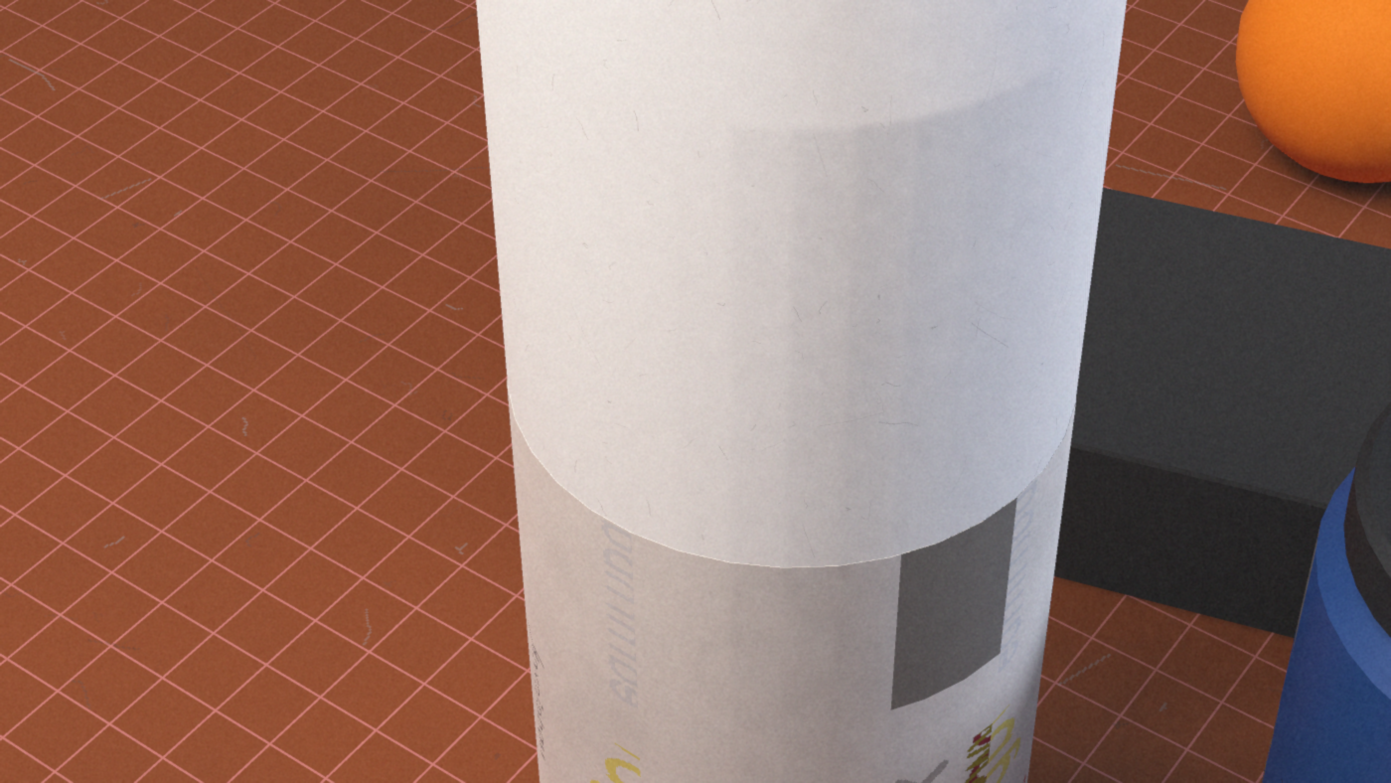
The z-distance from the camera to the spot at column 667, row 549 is 35.9 cm.
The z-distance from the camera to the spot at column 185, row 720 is 53.6 cm.
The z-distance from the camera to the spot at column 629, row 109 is 30.9 cm.
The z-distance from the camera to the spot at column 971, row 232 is 32.1 cm.
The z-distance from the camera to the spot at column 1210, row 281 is 57.5 cm.
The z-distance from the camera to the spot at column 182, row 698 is 54.1 cm.
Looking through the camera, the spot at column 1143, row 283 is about 57.5 cm away.
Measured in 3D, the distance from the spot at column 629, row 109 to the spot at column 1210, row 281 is 29.5 cm.
